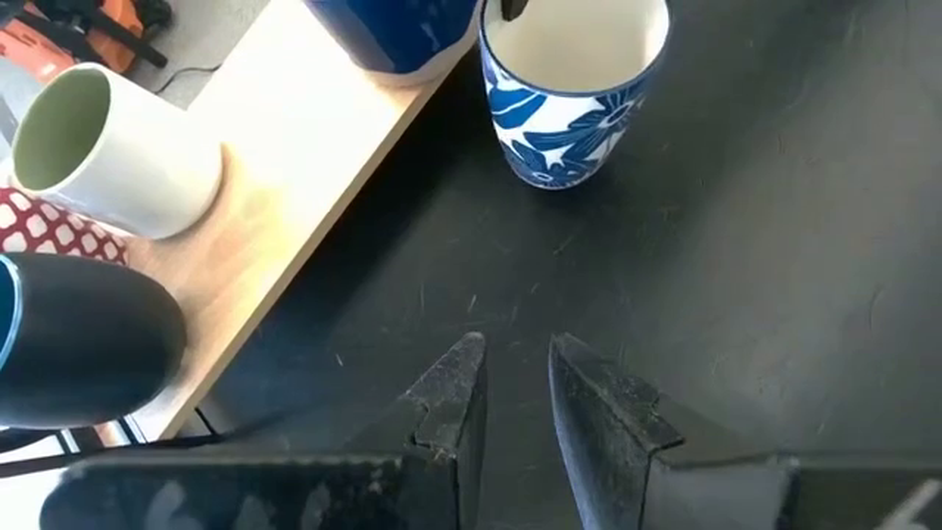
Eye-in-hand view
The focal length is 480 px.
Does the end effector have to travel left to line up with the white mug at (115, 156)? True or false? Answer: True.
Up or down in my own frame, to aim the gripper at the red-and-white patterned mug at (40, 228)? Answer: Down.
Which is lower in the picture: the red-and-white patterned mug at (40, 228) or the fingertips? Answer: The fingertips.
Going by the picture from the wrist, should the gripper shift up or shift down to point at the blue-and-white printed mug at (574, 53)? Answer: Up.
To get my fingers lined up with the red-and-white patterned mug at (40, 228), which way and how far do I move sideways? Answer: Left by 30.7 cm.
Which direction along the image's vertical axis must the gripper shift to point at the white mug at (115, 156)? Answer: Up.
